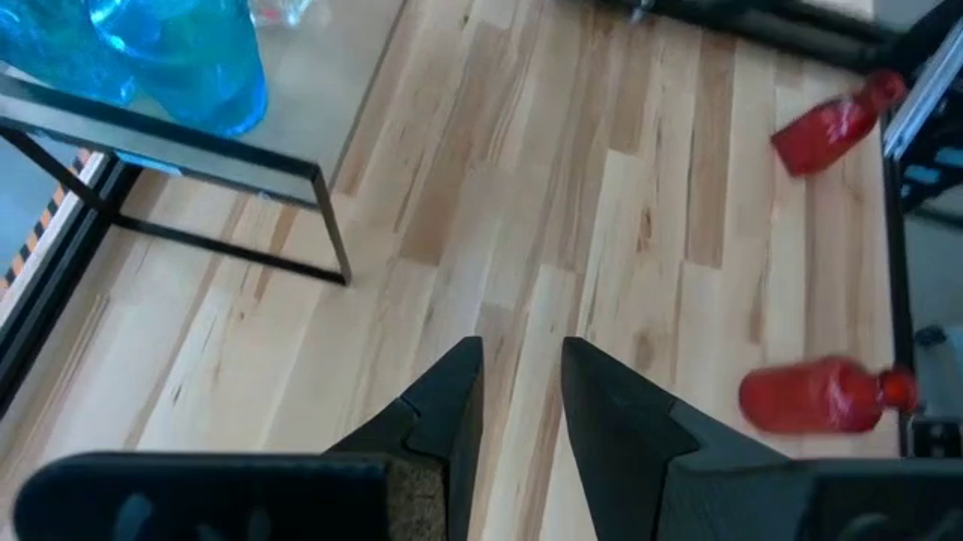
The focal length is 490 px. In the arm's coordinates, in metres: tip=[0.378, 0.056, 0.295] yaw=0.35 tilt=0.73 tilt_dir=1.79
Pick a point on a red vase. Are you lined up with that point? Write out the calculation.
Red vase: at (814, 397)
Going straight down, the gripper lands at: (455, 436)
Offset right in the picture ~ 0.257 m
Offset up in the picture ~ 0.024 m
Picture right, in the arm's axes = (cos(yaw), sin(yaw)) = (cos(0.35), sin(0.35)) = (0.939, 0.343)
Picture up, in the arm's axes = (-sin(yaw), cos(yaw)) = (-0.343, 0.939)
Move = offset right * picture right + offset up * picture up = 0.257 * (0.939, 0.343) + 0.024 * (-0.343, 0.939) = (0.233, 0.111) m
Goal = tip + move = (0.378, 0.056) + (0.233, 0.111) = (0.611, 0.167) m
Distance to move = sqrt(0.233**2 + 0.111**2) = 0.258 m
Lined up (within 0.02 m)? 0.258 >= 0.02, so no
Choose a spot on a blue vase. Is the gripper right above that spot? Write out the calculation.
Blue vase: at (185, 42)
Going straight down, the gripper lands at: (455, 436)
Offset right in the picture ~ -0.143 m
Offset up in the picture ~ 0.161 m
Picture right, in the arm's axes = (cos(yaw), sin(yaw)) = (cos(0.35), sin(0.35)) = (0.939, 0.343)
Picture up, in the arm's axes = (-sin(yaw), cos(yaw)) = (-0.343, 0.939)
Move = offset right * picture right + offset up * picture up = -0.143 * (0.939, 0.343) + 0.161 * (-0.343, 0.939) = (-0.190, 0.102) m
Goal = tip + move = (0.378, 0.056) + (-0.190, 0.102) = (0.188, 0.158) m
Distance to move = sqrt((-0.190)**2 + 0.102**2) = 0.216 m
Lined up (within 0.02 m)? 0.216 >= 0.02, so no
